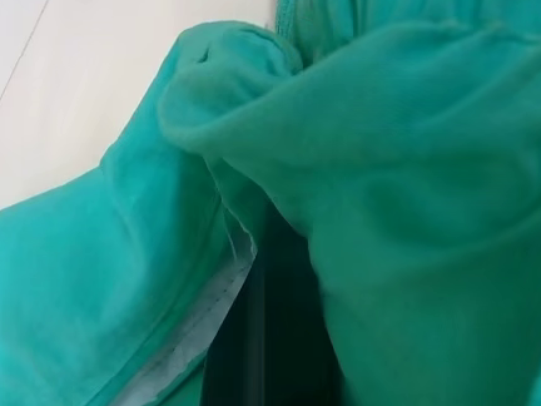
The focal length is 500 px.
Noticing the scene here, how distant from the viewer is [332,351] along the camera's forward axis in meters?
0.062

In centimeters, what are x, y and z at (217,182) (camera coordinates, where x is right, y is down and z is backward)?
(-0.8, -0.3, -7.3)

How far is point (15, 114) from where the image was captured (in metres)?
0.259

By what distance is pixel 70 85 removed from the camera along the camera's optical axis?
0.262m

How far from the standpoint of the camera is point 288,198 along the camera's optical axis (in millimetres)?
68

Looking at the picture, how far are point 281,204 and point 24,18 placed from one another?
0.294 m

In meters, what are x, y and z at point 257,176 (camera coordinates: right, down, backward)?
(-0.002, -0.004, -0.069)

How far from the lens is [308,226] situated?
66 millimetres

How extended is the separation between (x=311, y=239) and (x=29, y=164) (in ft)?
0.708

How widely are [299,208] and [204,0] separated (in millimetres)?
241

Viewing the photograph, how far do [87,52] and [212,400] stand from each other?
0.837ft

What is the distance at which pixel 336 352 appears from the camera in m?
0.063

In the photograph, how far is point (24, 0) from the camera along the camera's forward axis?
0.995ft

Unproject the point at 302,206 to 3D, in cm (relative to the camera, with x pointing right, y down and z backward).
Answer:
(0.4, 0.0, -6.7)

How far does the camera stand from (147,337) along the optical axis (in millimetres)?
87

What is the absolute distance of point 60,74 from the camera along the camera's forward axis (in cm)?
26.7
